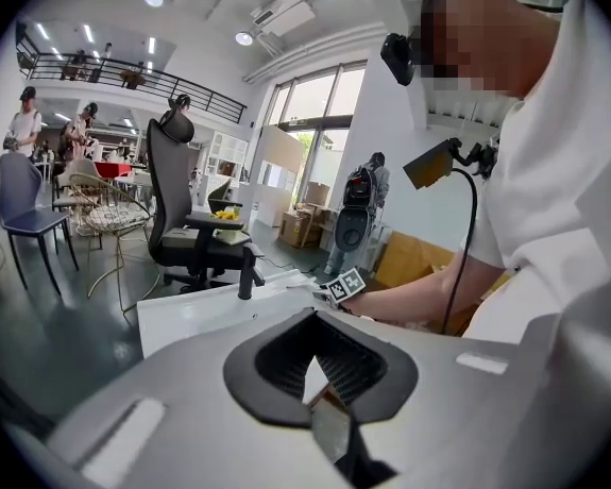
Compute the depth of point (387, 201) in camera coordinates. No need to be exact. Don't use digits.
two hundred twenty-nine centimetres
whats closer to the camera point (314, 235) or point (340, 228)
point (340, 228)
Measure point (397, 271) to point (387, 201), straight line. No need to be exact. Don't use digits.
one hundred eleven centimetres
Check which of point (200, 190) and point (397, 271) is farther from the camera.
point (200, 190)
depth check: point (340, 264) beyond point (312, 257)?
no
